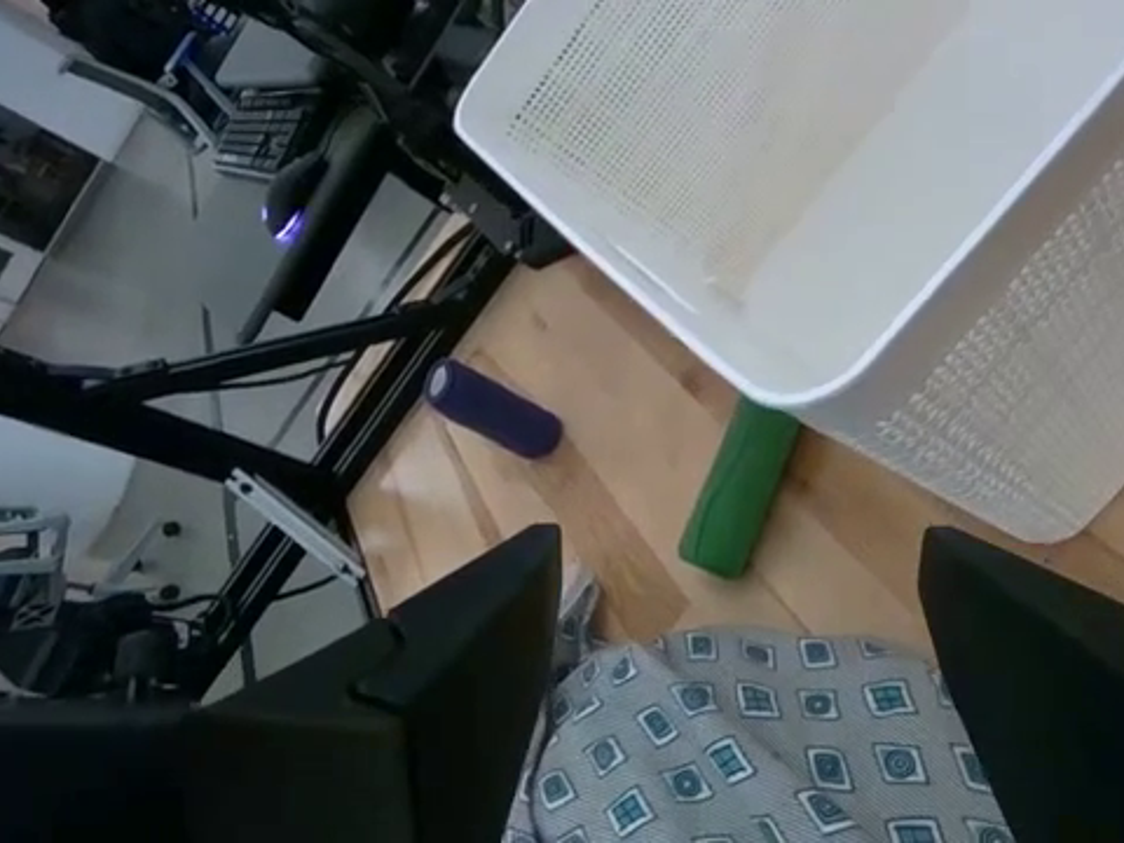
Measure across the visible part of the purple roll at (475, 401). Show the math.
Physical size: about 11.0 cm
Endpoints: (428, 377), (557, 444)
Size in the image = sqrt((557 - 428)^2 + (444 - 377)^2) = 145 px
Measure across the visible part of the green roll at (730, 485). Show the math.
Physical size: about 4.1 cm
Endpoints: (707, 476), (774, 503)
Size in the image = sqrt((774 - 707)^2 + (503 - 476)^2) = 72 px
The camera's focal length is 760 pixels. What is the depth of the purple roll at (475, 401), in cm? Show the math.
Distance = focal length * physical size / size in the image = 760 * 11.0 / 145 = 57.7 cm
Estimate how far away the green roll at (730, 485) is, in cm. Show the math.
Distance = focal length * physical size / size in the image = 760 * 4.1 / 72 = 43.3 cm
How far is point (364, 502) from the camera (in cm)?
74.4
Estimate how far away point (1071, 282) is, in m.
0.197
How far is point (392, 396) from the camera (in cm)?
75.2
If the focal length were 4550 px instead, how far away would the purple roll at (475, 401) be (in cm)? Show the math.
Distance = focal length * physical size / size in the image = 4550 * 11.0 / 145 = 345.2 cm
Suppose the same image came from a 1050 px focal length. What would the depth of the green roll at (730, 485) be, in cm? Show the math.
Distance = focal length * physical size / size in the image = 1050 * 4.1 / 72 = 59.8 cm
